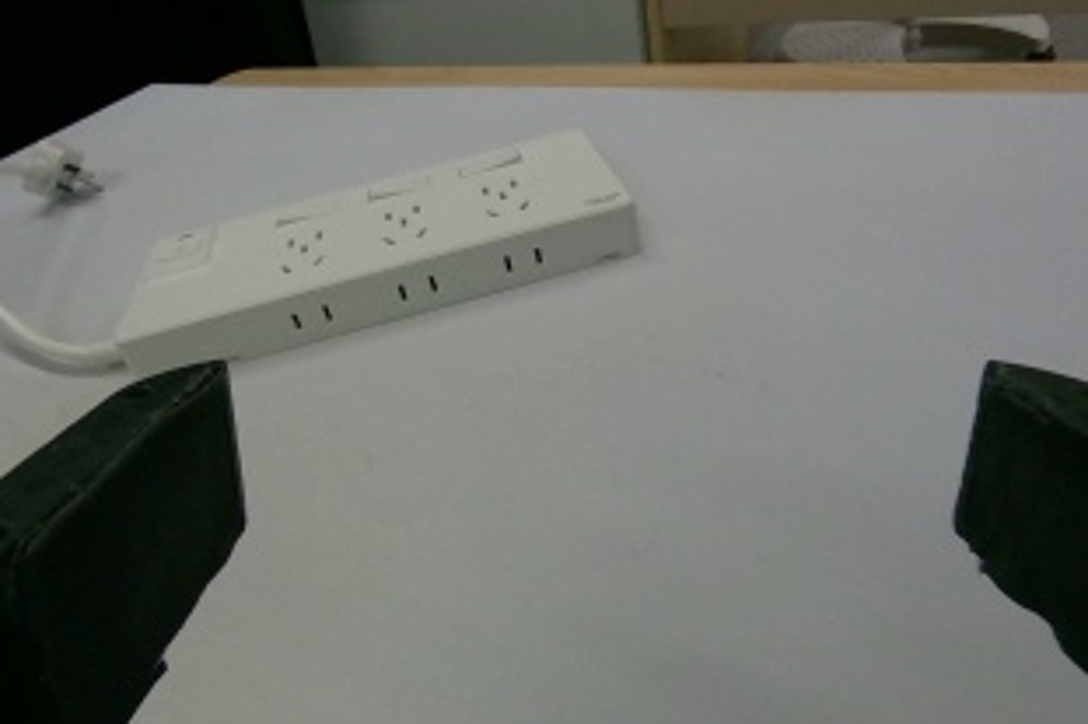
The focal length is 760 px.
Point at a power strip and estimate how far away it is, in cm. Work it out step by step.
Pixel: (421, 239)
Opposite edges: (122, 320), (619, 189)
Size in pixels = sqrt((619 - 122)^2 + (320 - 189)^2) = 514 px
Actual size: about 20.8 cm
Distance from the camera = focal length * actual size / size in pixels = 760 * 20.8 / 514 = 30.8 cm
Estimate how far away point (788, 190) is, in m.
0.334
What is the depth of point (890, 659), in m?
0.165
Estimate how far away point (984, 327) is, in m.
0.242
